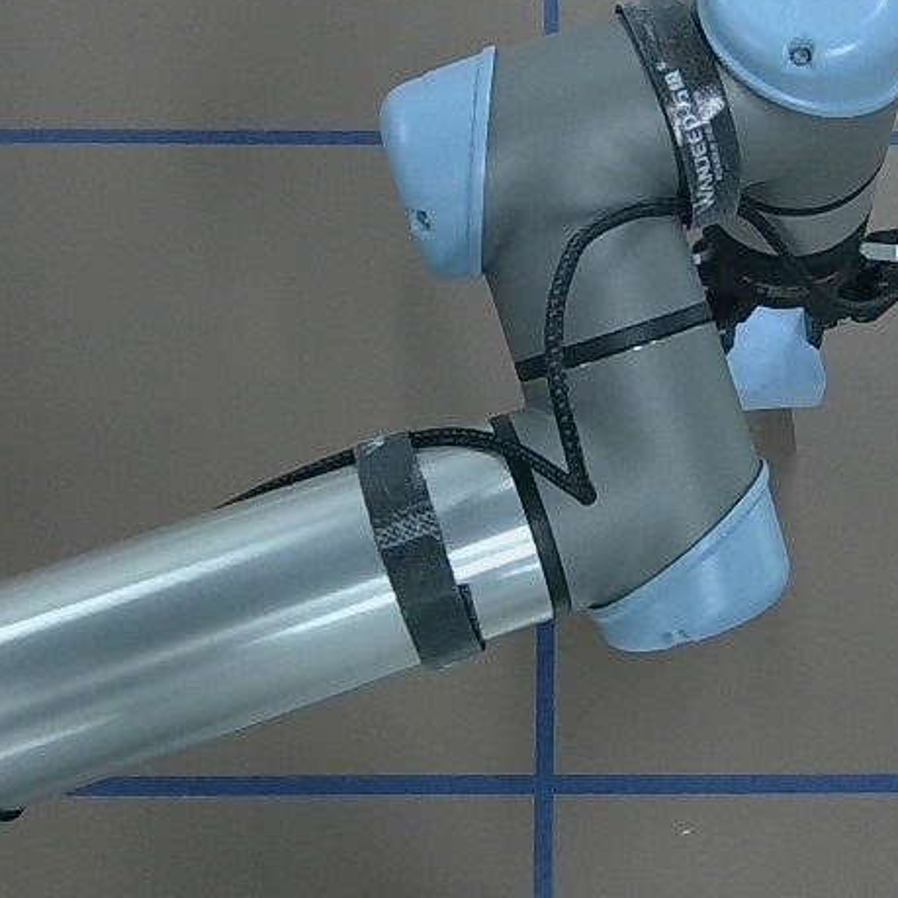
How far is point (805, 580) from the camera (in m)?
0.80
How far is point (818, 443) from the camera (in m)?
0.83
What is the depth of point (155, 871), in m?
0.74
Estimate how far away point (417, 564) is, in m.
0.46
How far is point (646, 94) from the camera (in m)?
0.47
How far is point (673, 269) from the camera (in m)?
0.48
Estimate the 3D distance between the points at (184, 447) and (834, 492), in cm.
39.1
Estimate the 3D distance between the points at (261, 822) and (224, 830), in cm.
2.0
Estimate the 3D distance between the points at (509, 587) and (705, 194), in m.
0.15
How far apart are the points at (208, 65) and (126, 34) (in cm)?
6.4
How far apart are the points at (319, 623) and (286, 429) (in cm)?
38.8
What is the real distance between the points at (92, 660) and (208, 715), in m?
0.04
